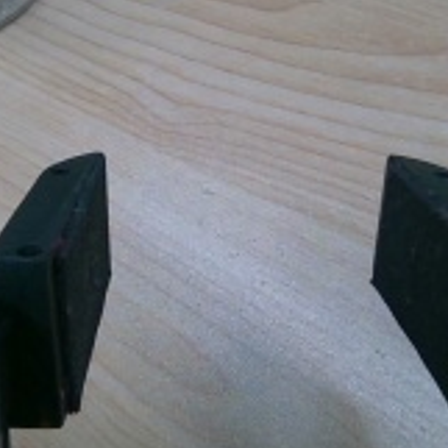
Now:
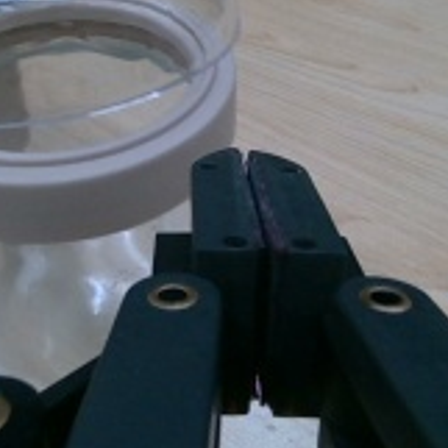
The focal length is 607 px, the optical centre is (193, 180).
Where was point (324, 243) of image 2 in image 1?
on the gripper
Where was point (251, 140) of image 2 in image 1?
out of view
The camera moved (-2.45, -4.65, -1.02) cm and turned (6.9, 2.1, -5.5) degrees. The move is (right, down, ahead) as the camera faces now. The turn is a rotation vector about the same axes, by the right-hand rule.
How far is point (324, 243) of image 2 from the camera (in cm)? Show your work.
Match in image 1: it moves with the camera, so can't triangulate
Depth by eye: about 7.8 cm
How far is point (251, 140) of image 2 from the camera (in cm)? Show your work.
Match in image 1: out of view, so can't triangulate
Depth by eye: about 26.0 cm
